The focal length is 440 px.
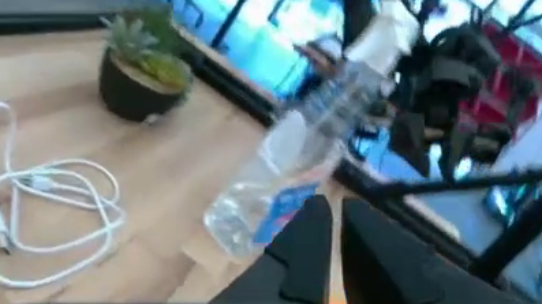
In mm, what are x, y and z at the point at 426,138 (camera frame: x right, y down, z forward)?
(184, -16, 511)

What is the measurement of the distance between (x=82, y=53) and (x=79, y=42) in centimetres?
3.0

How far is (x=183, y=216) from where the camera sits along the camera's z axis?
0.442 meters

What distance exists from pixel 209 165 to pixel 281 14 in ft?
10.600

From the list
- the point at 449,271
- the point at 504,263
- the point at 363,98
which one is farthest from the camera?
the point at 504,263

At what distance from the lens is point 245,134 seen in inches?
26.57

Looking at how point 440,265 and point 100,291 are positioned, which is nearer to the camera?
point 440,265

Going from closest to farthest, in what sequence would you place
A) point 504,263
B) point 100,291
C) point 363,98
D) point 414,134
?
point 100,291, point 363,98, point 414,134, point 504,263

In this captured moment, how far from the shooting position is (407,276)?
0.065 metres

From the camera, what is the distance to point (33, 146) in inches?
16.08

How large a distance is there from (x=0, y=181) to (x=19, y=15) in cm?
28.7

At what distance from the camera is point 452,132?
1.635 feet

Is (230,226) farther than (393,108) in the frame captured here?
No

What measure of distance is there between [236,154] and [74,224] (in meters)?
0.273

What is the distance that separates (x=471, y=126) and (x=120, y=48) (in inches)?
16.12

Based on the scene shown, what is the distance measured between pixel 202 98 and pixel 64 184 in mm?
330

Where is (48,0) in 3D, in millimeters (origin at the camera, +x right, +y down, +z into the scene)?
(-1314, -899, 2673)

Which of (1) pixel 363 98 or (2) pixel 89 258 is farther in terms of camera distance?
(1) pixel 363 98

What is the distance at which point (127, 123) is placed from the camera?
1.714ft

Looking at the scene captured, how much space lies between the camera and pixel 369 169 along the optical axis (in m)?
0.772

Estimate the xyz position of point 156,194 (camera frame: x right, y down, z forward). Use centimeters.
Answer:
(-11.3, 4.2, 44.8)

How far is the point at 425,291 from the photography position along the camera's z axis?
0.201ft

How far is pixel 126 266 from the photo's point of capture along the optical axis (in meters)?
0.357
